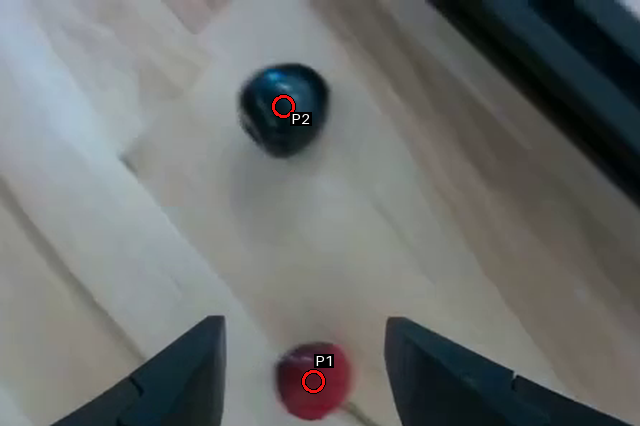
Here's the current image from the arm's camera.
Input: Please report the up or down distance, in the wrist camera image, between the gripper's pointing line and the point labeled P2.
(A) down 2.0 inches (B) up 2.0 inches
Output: (B)
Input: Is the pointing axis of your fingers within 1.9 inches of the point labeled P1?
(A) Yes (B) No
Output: (A)
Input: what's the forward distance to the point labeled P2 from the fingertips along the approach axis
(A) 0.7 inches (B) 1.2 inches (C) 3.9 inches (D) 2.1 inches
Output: (B)
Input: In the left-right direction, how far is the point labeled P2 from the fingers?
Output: left 0.3 inches
